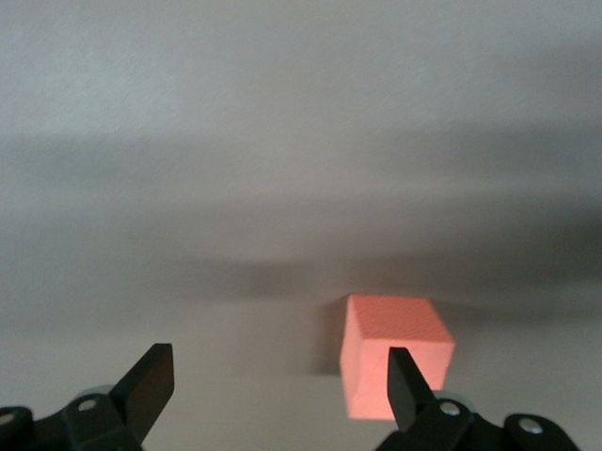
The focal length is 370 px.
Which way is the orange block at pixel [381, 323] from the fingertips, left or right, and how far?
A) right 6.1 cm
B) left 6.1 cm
A) right 6.1 cm
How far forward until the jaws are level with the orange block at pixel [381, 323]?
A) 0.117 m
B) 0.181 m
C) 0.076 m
C) 0.076 m
